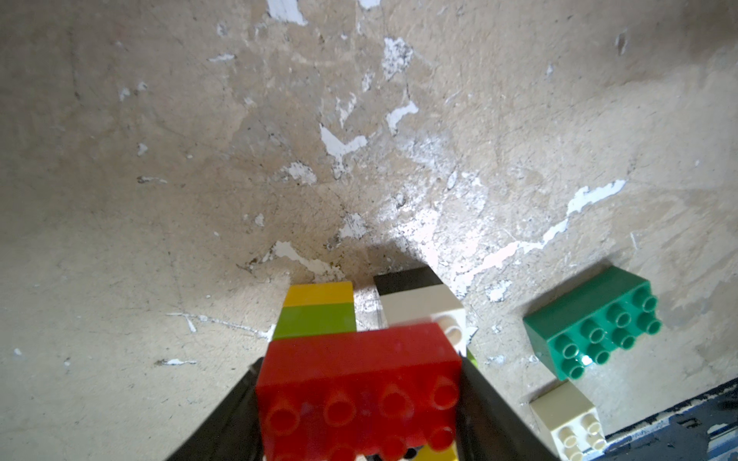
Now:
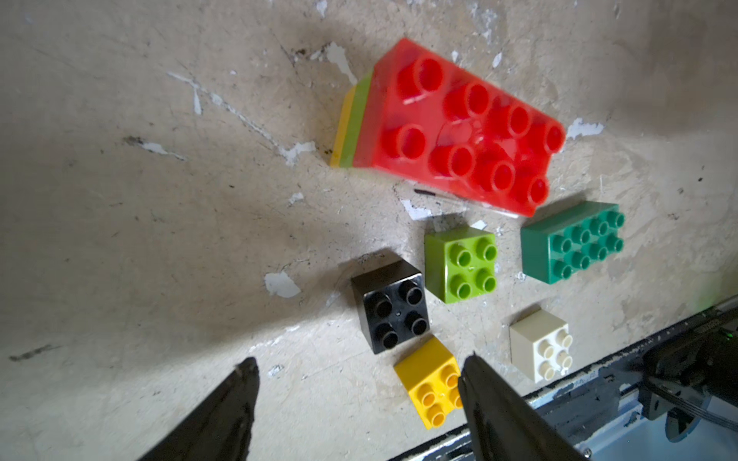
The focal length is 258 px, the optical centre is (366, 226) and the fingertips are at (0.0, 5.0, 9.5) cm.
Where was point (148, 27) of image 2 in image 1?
[144, 292]
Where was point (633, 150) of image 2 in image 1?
[683, 186]
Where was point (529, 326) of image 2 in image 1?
[550, 406]
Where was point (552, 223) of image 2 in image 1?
[557, 315]
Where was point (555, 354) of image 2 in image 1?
[583, 437]
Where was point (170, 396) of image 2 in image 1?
out of view
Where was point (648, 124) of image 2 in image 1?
[705, 147]
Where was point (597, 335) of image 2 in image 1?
[661, 386]
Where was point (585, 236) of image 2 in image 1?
[596, 334]
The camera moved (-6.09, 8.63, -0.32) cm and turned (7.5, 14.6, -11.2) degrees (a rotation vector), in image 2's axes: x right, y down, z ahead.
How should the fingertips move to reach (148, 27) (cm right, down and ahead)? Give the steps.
Same point in image 1: (144, 292)
Lens distortion: small
Without the rotation = (144, 292) rotated by (-7.5, -14.6, 11.2) degrees = (-39, 288)
Parallax in y = 288 − 27 = 261 px
Pixels from centre = 288 − 226 = 62 px
Depth = (focal length × move down − pixels from centre × move ahead) / parallax = (258 × 8.63 − 62 × (-0.32)) / 261 = (2226.54 − (-19.84)) / 261 = 2246.38 / 261 = 8.6 cm
Right of the camera ≈ -7.3 cm
Down from the camera ≈ -6.2 cm
From the fingertips = (right, down, depth) − fingertips = (-7.3, -6.2, 8.6) − (0.0, 5.0, 9.5) = (-7.3, -11.2, -0.9) cm
If I closed now, would that point be between the fingertips? no
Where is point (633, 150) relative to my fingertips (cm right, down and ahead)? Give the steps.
Same point in image 1: (683, 186)
Lens distortion: small
Without the rotation = (683, 186) rotated by (-7.5, -14.6, 11.2) degrees = (554, 268)
Parallax in y = 268 − 150 = 118 px
Pixels from centre = 268 − 226 = 42 px
Depth = (focal length × move down − pixels from centre × move ahead) / parallax = (258 × 8.63 − 42 × (-0.32)) / 118 = (2226.54 − (-13.44)) / 118 = 2239.98 / 118 = 19.0 cm
Right of the camera ≈ 19.7 cm
Down from the camera ≈ -5.3 cm
From the fingertips = (right, down, depth) − fingertips = (19.7, -5.3, 19.0) − (0.0, 5.0, 9.5) = (19.7, -10.3, 9.5) cm
If I closed now, would that point be between the fingertips? no
